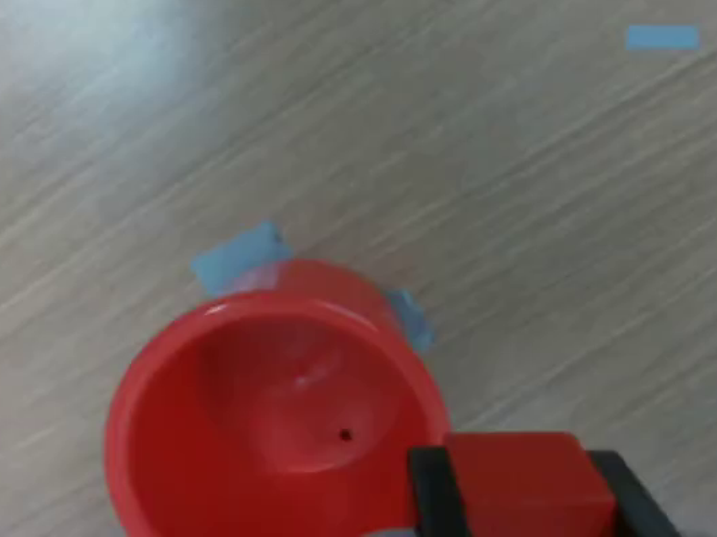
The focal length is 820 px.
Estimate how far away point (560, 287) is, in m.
0.292
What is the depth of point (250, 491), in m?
0.280
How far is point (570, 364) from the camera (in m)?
0.298
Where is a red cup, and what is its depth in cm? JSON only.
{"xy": [268, 415], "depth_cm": 29.6}
